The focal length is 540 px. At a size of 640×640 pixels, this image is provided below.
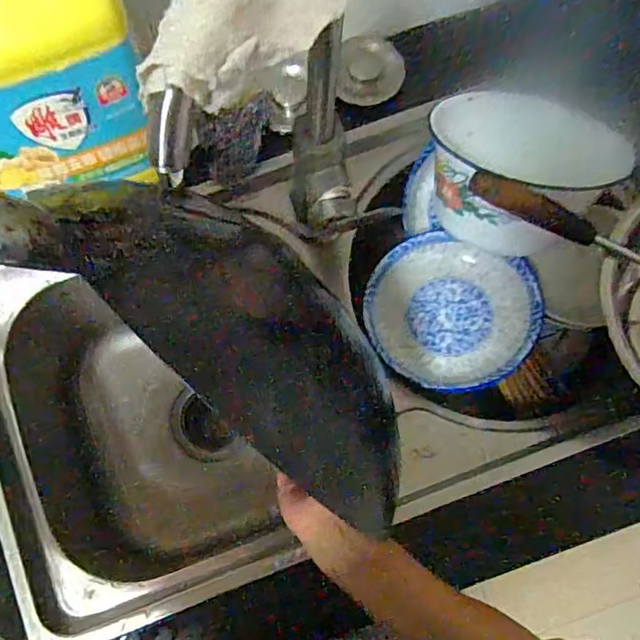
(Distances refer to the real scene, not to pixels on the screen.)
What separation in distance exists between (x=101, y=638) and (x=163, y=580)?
7.3 centimetres

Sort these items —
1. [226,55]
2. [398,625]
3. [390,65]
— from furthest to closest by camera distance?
1. [390,65]
2. [398,625]
3. [226,55]

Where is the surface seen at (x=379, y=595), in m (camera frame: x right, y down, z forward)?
(0.047, 0.219, 0.393)

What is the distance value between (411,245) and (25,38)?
381 millimetres

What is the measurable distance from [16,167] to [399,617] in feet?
1.62

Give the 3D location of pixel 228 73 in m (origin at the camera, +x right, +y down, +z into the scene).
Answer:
(-0.045, -0.114, 0.284)

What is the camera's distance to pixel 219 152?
59.2 cm

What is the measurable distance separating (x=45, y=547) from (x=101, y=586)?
6.6cm

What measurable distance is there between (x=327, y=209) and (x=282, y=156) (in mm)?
111

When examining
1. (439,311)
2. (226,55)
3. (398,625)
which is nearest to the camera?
(226,55)

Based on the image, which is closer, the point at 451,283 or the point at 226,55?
the point at 226,55

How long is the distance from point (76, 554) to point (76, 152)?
37.1 cm

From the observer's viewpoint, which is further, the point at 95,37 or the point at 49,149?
the point at 49,149

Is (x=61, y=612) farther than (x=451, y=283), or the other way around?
(x=451, y=283)

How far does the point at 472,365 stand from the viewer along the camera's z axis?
0.55 meters

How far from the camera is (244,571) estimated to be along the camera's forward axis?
1.511ft

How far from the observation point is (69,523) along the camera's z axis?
0.50 meters

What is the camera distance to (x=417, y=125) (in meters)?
0.59

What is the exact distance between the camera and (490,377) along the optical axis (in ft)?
1.73

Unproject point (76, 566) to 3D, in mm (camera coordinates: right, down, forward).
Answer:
(-235, 240, 475)

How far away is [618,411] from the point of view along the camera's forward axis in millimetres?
487

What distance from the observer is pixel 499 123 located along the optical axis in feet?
2.07

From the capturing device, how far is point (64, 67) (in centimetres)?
43.8
